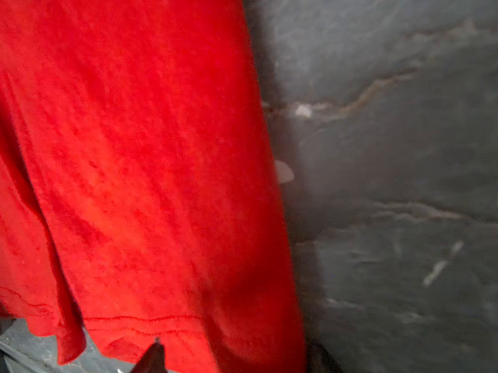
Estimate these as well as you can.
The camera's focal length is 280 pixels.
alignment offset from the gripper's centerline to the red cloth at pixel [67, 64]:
Left 55 mm and up 82 mm.
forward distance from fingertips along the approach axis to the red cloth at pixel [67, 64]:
40 mm.
